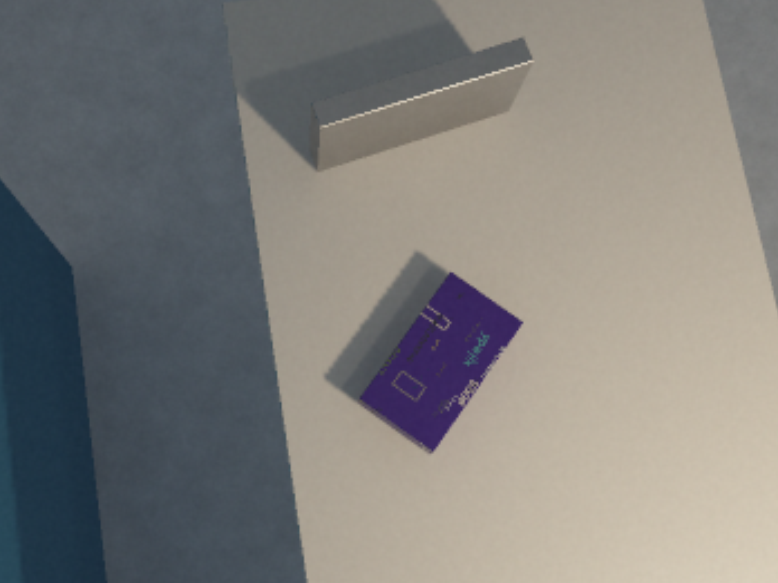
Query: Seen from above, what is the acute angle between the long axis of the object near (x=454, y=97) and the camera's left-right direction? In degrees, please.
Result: Approx. 20°.
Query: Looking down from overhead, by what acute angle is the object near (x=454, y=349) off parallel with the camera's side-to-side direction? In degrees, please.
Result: Approx. 55°.
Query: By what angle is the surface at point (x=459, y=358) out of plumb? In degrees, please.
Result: Approx. 90°.
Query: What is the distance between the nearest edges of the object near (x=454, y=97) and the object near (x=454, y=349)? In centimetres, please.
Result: Approx. 14.8 cm.
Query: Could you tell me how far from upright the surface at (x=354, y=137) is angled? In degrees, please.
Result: Approx. 0°.
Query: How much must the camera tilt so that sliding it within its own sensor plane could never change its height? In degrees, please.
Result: Approx. 15°.
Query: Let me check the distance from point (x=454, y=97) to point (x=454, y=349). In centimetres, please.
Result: Approx. 24.2 cm.
